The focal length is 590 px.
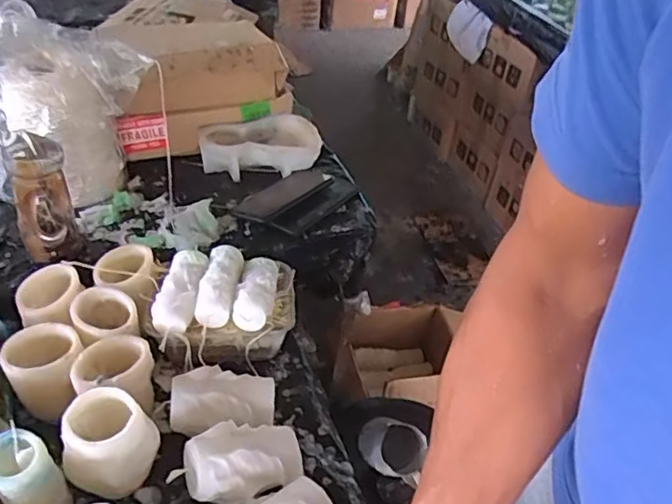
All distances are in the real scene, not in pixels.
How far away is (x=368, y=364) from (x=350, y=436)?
16.38 inches

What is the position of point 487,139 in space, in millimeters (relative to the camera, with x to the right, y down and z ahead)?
(535, -397, 2139)

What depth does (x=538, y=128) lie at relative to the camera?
0.331 m

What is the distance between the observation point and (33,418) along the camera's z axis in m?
0.616

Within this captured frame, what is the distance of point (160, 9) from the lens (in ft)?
3.847

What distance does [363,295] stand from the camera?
924 mm

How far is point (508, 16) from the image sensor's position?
1.838 meters

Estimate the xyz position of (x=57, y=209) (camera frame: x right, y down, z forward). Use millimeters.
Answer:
(-338, -50, 713)

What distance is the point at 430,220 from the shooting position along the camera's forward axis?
80.95 inches

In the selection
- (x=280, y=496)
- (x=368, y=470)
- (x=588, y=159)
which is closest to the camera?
(x=588, y=159)

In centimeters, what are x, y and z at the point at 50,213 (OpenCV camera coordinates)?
(-34.0, -4.5, 70.0)

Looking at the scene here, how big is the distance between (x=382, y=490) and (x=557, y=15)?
4.521ft

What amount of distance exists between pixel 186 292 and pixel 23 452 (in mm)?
224

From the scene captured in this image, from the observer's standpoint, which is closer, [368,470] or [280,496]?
[280,496]

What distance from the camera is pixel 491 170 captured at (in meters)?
2.055

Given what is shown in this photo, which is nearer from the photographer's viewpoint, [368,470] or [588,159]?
[588,159]

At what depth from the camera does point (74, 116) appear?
2.365 ft

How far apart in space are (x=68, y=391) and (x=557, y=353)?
1.570ft

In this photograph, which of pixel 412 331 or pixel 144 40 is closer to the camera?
pixel 144 40

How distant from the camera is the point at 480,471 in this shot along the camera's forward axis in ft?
1.279

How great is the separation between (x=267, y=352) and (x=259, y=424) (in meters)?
0.122

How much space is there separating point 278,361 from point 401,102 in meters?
2.267

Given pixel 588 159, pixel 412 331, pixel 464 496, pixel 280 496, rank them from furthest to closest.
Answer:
pixel 412 331 → pixel 280 496 → pixel 464 496 → pixel 588 159
